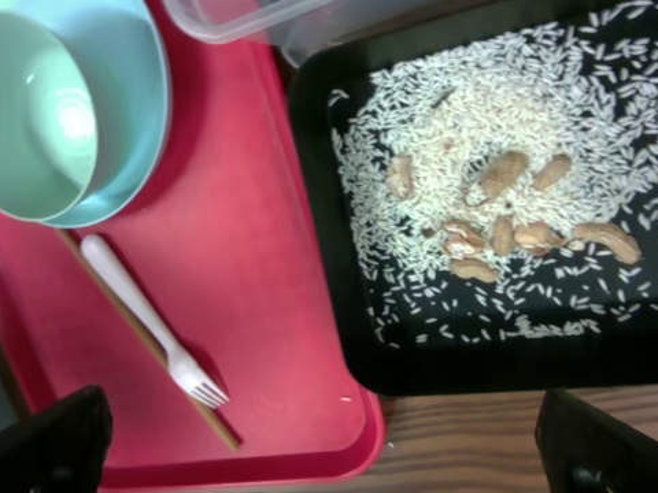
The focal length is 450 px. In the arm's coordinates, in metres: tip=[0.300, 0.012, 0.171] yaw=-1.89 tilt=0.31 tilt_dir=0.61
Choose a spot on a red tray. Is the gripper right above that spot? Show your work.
Red tray: at (213, 237)
Spot straight below the gripper: (400, 235)
Gap right in the image ≈ -0.124 m
Gap up in the image ≈ -0.010 m
Image right, in the arm's axes = (cos(yaw), sin(yaw)) = (cos(-1.89), sin(-1.89)) = (-0.314, -0.949)
Image up, in the arm's axes = (-sin(yaw), cos(yaw)) = (0.949, -0.314)
Move = gap right × image right + gap up × image up = -0.124 × (-0.314, -0.949) + (-0.010) × (0.949, -0.314) = (0.029, 0.121) m
New position = tip + move = (0.300, 0.012) + (0.029, 0.121) = (0.329, 0.133) m
Length of the move = √(0.029² + 0.121²) = 0.124 m
Lined up (within 0.02 m)? 0.124 ≥ 0.02, so no
